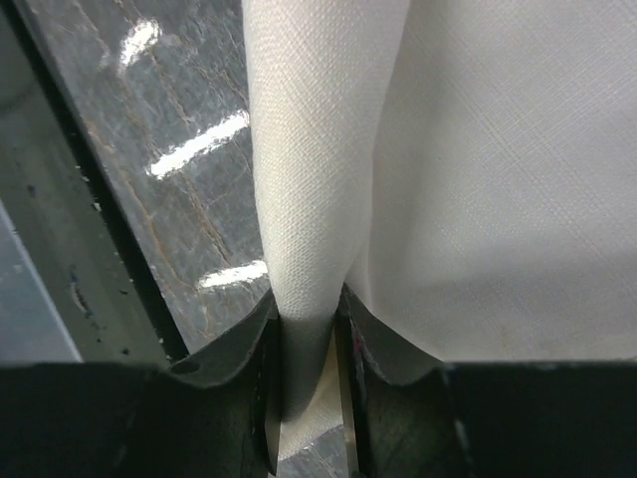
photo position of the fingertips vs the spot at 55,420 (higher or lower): Higher.
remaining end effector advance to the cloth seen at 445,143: 2 centimeters.
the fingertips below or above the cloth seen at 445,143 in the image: Below.
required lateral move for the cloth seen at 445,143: Right.
